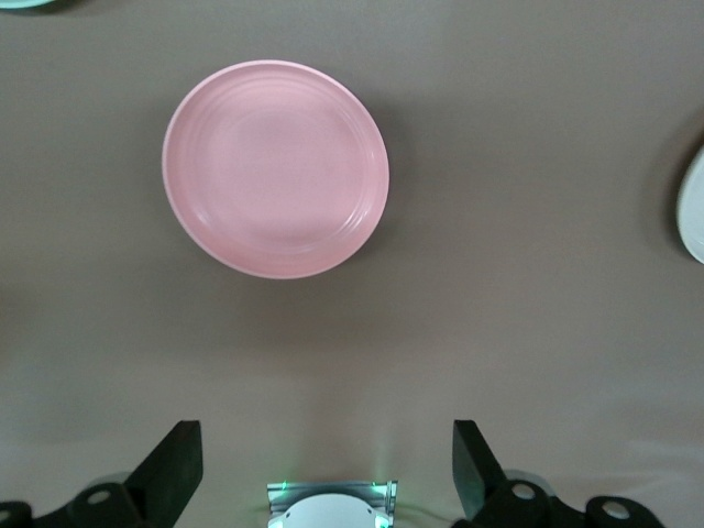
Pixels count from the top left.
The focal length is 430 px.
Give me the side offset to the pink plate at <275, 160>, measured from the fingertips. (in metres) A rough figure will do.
0.06 metres to the left or so.
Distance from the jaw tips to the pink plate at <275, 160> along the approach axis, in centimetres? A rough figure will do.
24 centimetres forward.
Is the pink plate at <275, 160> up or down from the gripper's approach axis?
Move up.
